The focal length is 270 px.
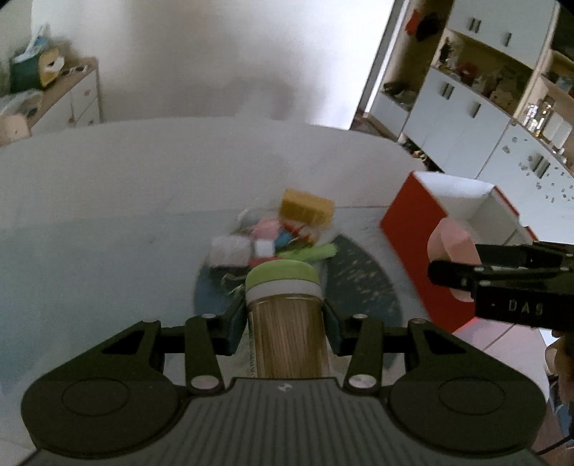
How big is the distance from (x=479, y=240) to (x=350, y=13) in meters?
1.118

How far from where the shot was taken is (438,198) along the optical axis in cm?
39.5

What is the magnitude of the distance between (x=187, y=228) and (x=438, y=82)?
2.682 meters

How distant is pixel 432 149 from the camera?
2.180 metres

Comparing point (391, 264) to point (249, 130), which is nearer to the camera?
point (391, 264)

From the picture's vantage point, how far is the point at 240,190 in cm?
41.5

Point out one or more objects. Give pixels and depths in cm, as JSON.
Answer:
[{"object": "toothpick jar", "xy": [287, 323], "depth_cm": 11.7}, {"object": "cluttered round mat", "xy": [362, 276], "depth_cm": 34.5}]

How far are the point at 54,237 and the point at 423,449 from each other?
1.425 ft

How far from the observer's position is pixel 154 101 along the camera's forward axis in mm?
1023

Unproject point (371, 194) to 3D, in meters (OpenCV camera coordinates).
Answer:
(0.177, -0.087, 0.478)

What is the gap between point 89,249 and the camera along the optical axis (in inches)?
11.62

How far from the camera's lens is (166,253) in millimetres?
315

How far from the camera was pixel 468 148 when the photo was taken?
176.9 cm

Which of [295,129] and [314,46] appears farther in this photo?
[314,46]

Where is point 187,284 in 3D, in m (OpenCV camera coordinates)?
(-0.100, 0.049, 0.293)

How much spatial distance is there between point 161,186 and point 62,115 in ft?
1.915

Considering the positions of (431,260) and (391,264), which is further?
(391,264)

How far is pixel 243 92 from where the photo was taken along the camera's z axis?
3.676ft
